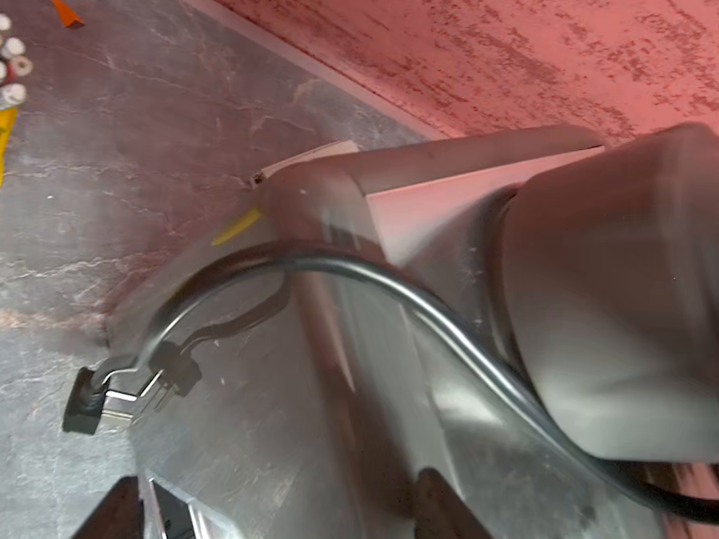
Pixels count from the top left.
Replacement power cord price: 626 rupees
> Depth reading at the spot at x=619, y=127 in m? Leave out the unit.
0.593
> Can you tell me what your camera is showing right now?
A black cable with a plug on its end arches over a shiny grey appliance-like object, with a mottled pink surface behind it and a few small coloured items at the left edge.
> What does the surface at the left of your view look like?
Grey, with pale marble-like veins
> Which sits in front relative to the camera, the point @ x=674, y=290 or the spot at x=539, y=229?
point @ x=674, y=290
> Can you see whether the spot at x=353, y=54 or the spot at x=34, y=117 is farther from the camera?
spot at x=353, y=54
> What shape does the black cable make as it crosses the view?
A curved arch
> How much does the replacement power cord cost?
The replacement power cord costs 626 rupees.
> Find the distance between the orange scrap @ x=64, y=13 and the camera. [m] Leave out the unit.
0.321
